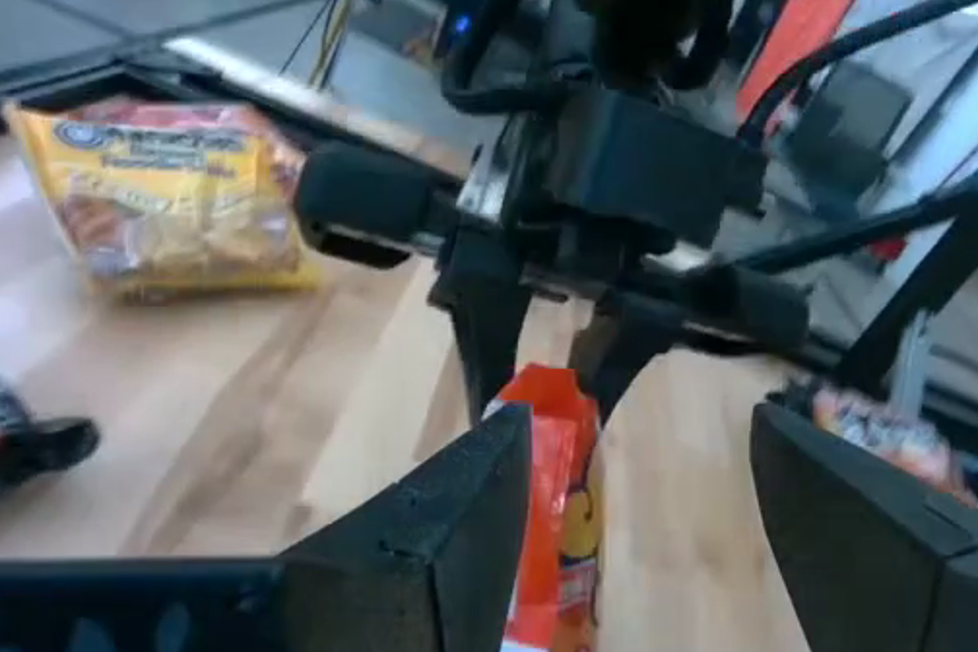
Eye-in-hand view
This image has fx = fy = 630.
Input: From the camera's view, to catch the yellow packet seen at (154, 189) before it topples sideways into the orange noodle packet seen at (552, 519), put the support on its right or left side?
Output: Right
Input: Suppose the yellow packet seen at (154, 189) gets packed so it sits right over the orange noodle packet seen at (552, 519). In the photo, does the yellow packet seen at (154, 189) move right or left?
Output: Right
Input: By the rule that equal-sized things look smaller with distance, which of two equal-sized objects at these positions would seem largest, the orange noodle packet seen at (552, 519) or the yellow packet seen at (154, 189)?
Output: The orange noodle packet
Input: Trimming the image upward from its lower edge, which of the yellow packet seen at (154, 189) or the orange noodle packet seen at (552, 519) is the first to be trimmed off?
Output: The orange noodle packet
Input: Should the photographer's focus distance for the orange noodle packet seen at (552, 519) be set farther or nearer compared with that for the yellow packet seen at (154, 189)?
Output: Nearer
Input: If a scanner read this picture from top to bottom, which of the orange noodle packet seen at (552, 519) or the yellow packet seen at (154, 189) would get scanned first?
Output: The yellow packet
